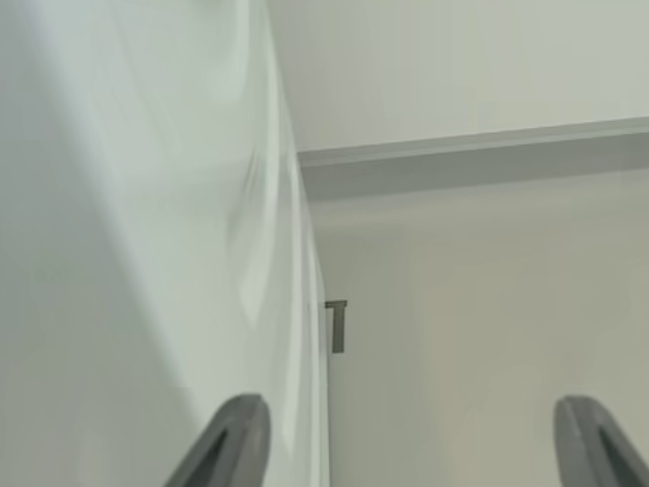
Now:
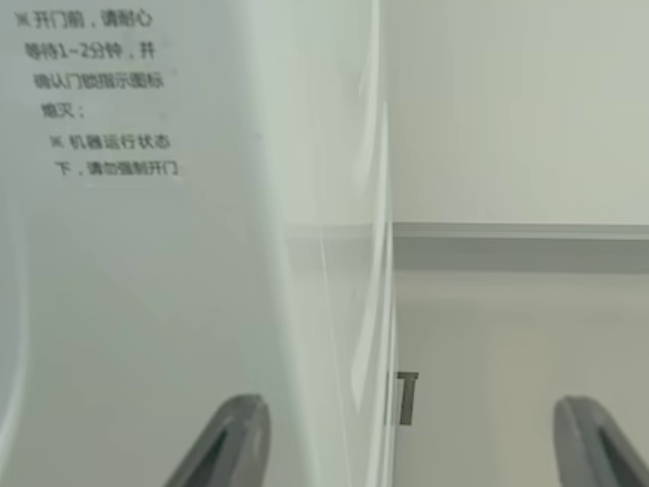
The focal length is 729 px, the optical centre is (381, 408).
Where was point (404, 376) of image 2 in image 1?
[332, 305]
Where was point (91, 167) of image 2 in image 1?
out of view
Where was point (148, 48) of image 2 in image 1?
out of view
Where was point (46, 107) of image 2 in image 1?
out of view
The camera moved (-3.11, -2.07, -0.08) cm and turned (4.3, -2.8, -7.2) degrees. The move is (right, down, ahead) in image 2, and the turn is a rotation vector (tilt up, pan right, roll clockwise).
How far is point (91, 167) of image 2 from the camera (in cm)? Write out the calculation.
Same point in image 1: out of view, so can't triangulate
Depth: about 17.9 cm
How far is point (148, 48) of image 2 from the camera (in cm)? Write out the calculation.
Same point in image 1: out of view, so can't triangulate
Depth: about 16.2 cm
